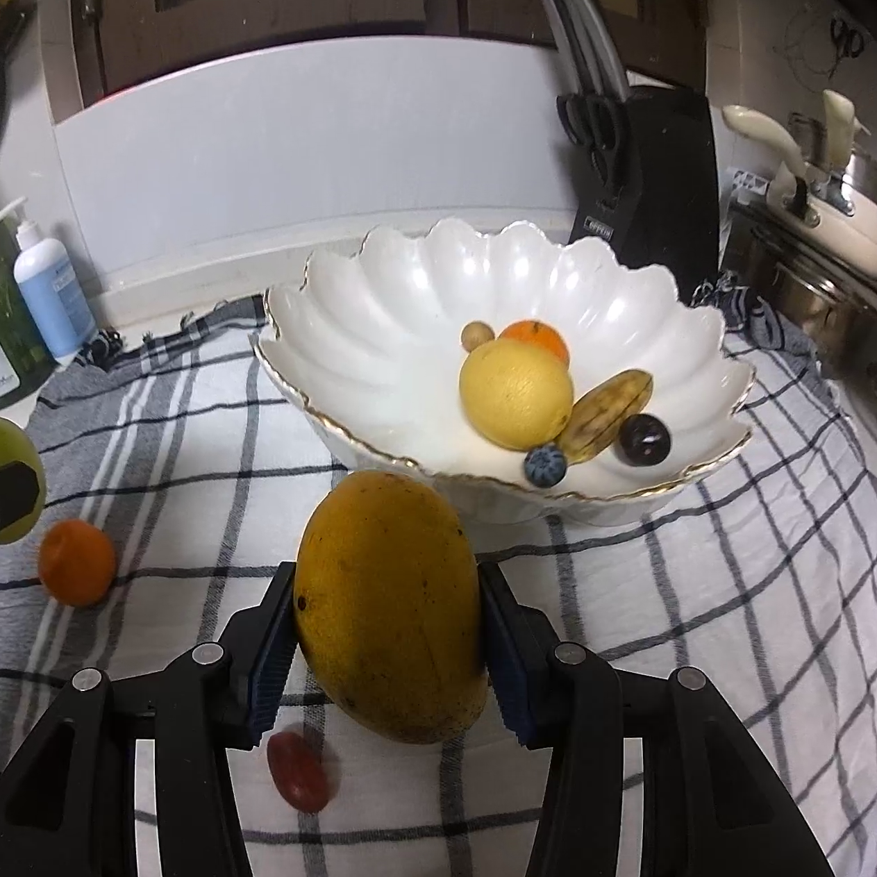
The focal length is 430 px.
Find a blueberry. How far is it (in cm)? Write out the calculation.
Pixel: (546, 464)
Edge pixels: (525, 478), (564, 455)
Span in the image = √((564 − 525)² + (478 − 455)²) = 45 px
Actual span ≈ 2.1 cm
Distance from the camera = focal length × actual span ÷ span in the image = 430 × 2.1 ÷ 45 = 20.1 cm
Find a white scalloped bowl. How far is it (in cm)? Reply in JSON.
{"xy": [381, 315], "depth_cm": 30.3}
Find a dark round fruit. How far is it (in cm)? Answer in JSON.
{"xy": [645, 440], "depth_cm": 18.9}
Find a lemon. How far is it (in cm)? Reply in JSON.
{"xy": [515, 393], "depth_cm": 18.7}
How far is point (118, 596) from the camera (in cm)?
18.1
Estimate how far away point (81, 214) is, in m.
0.300
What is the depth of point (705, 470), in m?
0.140
